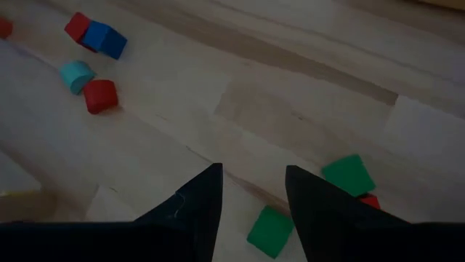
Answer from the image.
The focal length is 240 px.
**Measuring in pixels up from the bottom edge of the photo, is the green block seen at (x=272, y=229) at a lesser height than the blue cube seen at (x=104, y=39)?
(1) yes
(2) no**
(1)

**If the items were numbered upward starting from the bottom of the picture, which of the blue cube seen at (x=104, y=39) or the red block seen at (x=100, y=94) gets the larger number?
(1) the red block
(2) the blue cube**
(2)

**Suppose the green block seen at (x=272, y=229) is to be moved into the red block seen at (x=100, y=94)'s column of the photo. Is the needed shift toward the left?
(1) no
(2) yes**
(2)

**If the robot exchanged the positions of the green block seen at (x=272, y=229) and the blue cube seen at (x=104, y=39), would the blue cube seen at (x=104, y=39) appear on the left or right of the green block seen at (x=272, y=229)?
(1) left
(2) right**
(2)

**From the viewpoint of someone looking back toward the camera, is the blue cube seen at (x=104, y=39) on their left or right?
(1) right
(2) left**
(1)

